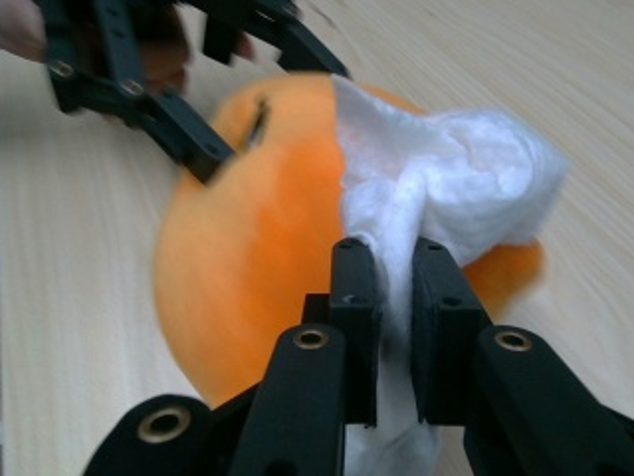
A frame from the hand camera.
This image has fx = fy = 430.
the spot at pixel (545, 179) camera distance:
100mm
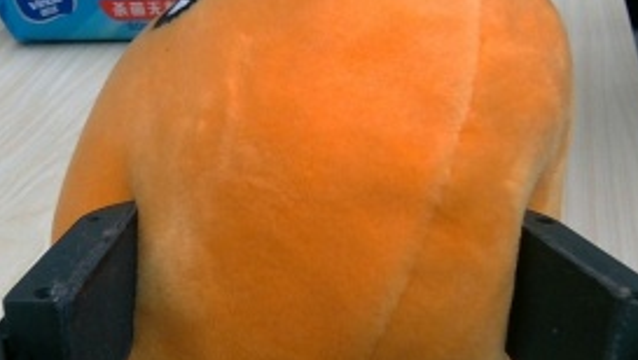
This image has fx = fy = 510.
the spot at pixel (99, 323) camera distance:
67mm
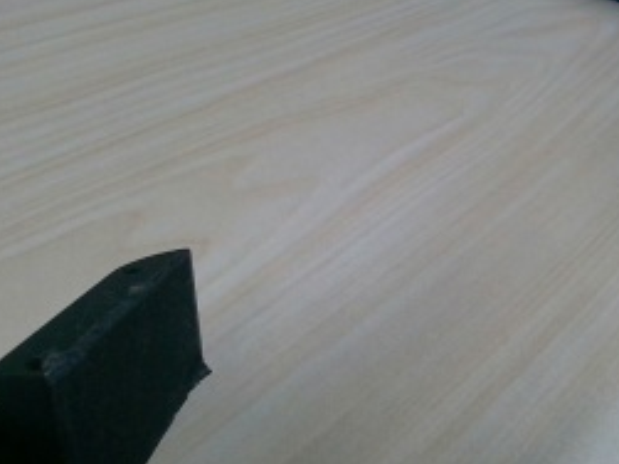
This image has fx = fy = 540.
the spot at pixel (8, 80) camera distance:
209mm
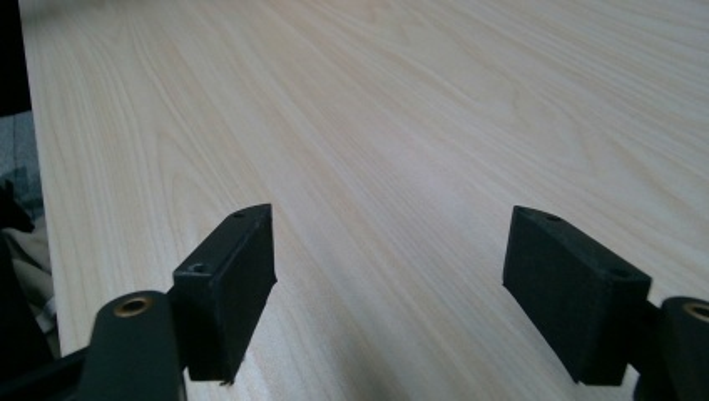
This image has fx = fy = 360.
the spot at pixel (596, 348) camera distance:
68mm
